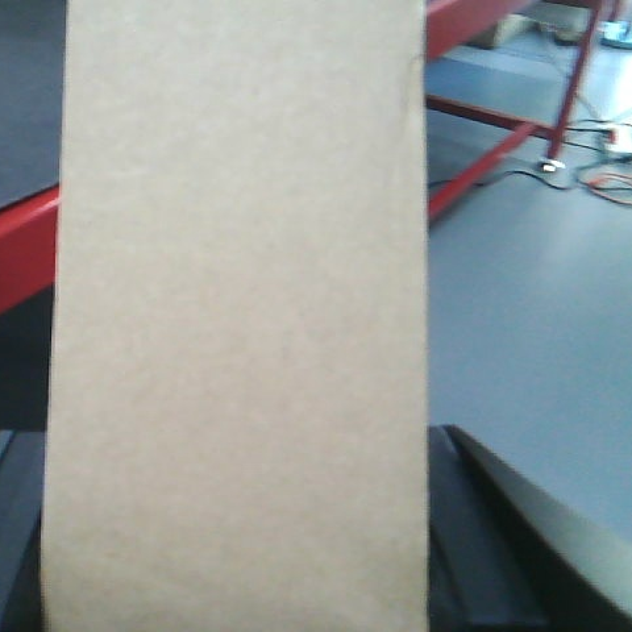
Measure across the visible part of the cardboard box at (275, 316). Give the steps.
Real span ≈ 4.8 cm
Opposite edges: (54, 316), (425, 316)
Span in pixels = 425 − 54 = 371 px
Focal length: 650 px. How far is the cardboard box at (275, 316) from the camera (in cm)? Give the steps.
Distance from the camera = focal length × real span / span in pixels = 650 × 4.8 / 371 = 8.4 cm
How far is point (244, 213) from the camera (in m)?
0.083
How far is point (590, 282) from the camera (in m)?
1.740
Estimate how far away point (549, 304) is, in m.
1.666
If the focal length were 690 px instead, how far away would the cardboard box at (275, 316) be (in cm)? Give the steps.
Distance from the camera = focal length × real span / span in pixels = 690 × 4.8 / 371 = 8.9 cm
